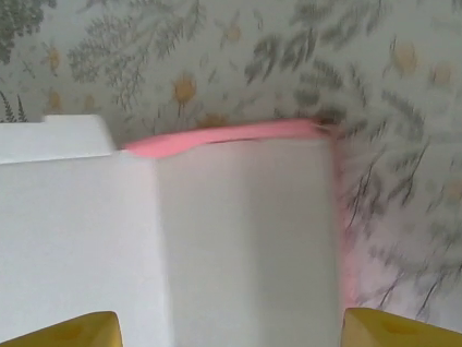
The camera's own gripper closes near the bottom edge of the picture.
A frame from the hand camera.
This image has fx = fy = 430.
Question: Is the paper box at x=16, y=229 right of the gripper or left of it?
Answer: For the paper box at x=16, y=229, it's left.

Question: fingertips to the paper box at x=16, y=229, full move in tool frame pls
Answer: Move 11.1 cm to the left, 5.1 cm down and 12.0 cm forward.

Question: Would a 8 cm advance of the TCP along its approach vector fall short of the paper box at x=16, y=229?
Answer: yes

